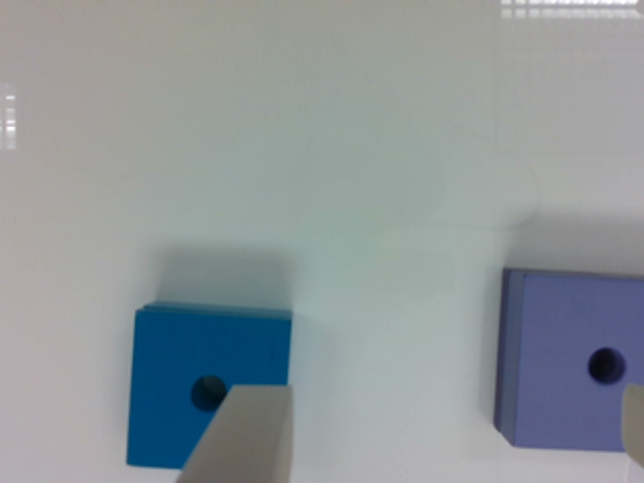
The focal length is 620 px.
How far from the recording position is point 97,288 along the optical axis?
0.295m

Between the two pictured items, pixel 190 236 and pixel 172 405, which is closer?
pixel 172 405

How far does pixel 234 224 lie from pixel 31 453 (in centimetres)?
14.6

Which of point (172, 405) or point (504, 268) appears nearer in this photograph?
point (172, 405)

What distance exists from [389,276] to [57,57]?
187 millimetres

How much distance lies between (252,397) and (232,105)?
7.69 inches

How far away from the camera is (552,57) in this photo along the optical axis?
0.295 m

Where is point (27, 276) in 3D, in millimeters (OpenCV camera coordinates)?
(-140, 17, 294)

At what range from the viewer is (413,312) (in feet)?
0.979

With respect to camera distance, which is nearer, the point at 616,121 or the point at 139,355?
the point at 139,355

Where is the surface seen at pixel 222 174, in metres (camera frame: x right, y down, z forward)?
(-0.048, -0.032, 0.294)

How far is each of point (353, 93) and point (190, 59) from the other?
78mm

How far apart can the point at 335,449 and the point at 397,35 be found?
20.1 cm

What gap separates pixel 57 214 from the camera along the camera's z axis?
29.3 cm

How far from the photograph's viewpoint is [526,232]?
0.298 meters

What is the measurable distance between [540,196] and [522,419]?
0.342 feet

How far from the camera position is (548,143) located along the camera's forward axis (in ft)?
0.973

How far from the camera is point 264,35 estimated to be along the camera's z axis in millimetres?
292

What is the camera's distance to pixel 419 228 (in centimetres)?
29.7

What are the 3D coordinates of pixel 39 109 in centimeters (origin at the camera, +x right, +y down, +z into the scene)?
(-13.3, -6.1, 29.2)

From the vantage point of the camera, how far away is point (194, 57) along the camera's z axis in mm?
292
